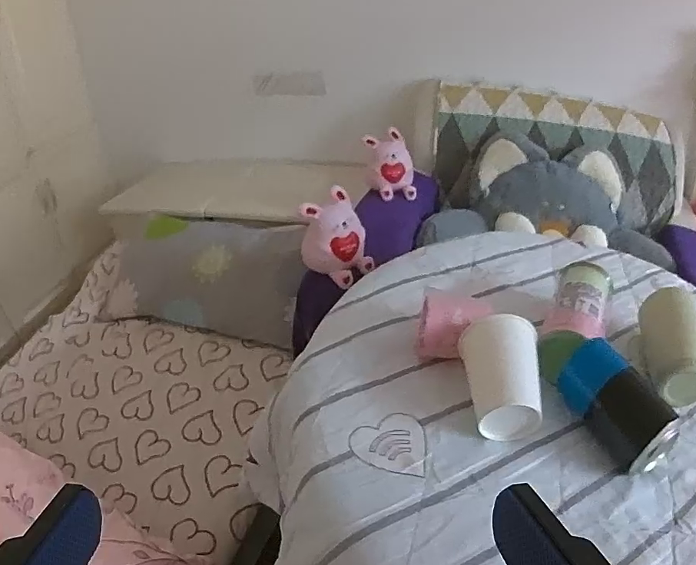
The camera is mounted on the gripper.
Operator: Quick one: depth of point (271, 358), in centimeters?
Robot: 108.5 centimeters
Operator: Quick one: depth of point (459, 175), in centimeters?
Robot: 120.9 centimeters
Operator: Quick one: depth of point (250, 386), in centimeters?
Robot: 101.6 centimeters
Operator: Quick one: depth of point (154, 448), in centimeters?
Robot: 88.1 centimeters
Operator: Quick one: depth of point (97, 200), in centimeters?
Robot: 191.2 centimeters
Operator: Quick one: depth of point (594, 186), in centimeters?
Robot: 101.0 centimeters
